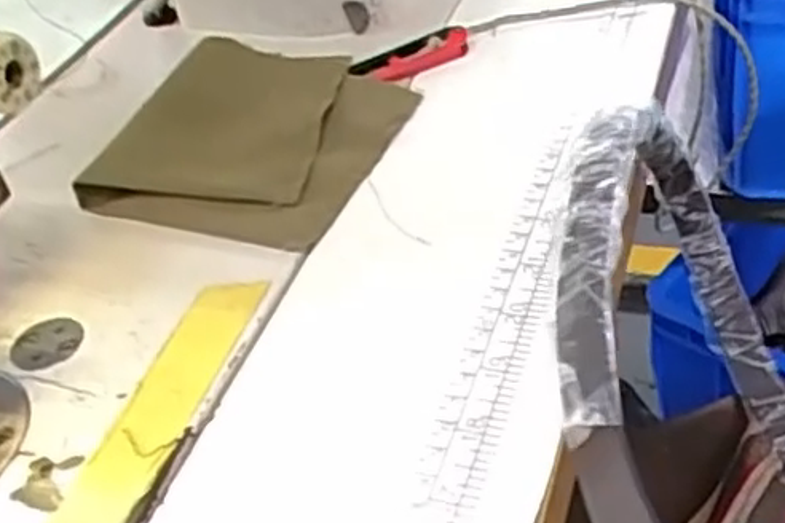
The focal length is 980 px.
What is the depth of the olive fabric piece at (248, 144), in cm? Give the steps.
Edge pixels: (74, 190), (421, 96)
Physical span ≈ 15.5 cm
Span in the image = √((421 - 74)² + (190 - 96)²) = 360 px
Distance from the camera = focal length × physical span / span in the image = 980 × 15.5 / 360 = 42.2 cm
